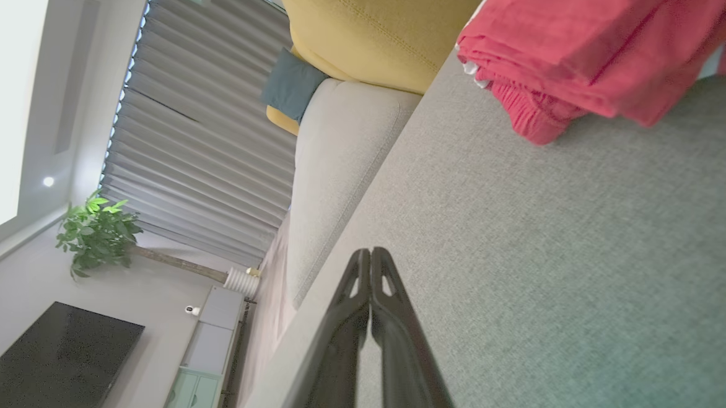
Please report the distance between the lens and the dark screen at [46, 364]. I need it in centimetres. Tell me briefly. Maybe 200 centimeters.
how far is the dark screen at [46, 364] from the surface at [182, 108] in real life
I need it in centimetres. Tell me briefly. About 262 centimeters apart.
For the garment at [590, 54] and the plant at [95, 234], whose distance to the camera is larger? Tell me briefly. The plant, by depth.
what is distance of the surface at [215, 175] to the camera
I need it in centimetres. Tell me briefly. Around 373 centimeters.
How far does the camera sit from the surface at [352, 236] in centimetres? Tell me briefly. 38 centimeters, roughly.
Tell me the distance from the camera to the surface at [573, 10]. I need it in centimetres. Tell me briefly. Maybe 12 centimeters.
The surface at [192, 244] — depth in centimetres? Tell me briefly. Somewhere near 399 centimeters.
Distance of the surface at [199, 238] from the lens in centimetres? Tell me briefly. The camera is 398 centimeters from the surface at [199, 238].
